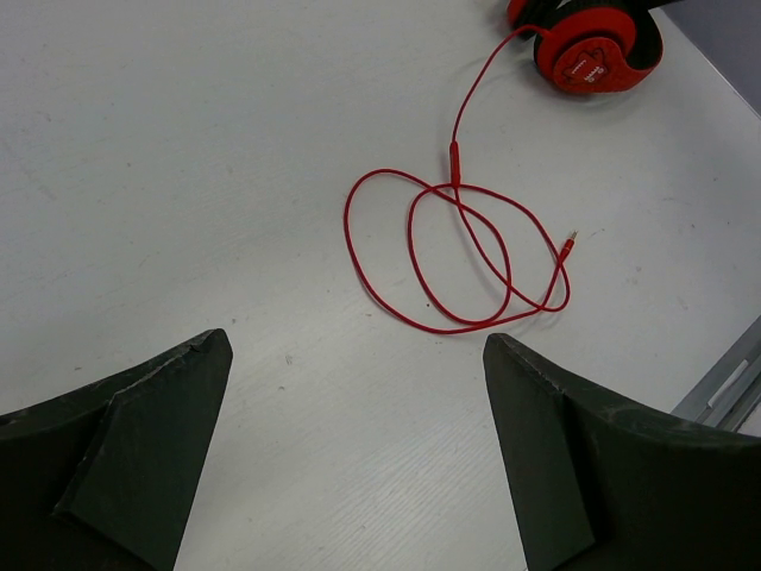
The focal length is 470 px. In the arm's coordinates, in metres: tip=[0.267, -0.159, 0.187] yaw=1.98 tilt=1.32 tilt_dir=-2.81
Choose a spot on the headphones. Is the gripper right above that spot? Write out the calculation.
Headphones: at (601, 46)
Where the gripper would land: (291, 420)
Offset right in the picture ≈ 0.248 m
Offset up in the picture ≈ 0.334 m
Picture right, in the arm's axes = (cos(yaw), sin(yaw)) = (cos(1.98), sin(1.98)) = (-0.398, 0.917)
Picture up, in the arm's axes = (-sin(yaw), cos(yaw)) = (-0.917, -0.398)
Move = offset right · picture right + offset up · picture up = 0.248 · (-0.398, 0.917) + 0.334 · (-0.917, -0.398) = (-0.405, 0.094) m
Target = tip + move = (0.267, -0.159) + (-0.405, 0.094) = (-0.138, -0.065) m
Length of the move = √((-0.405)² + 0.094²) = 0.416 m
Lined up (within 0.02 m)? 0.416 ≥ 0.02, so no
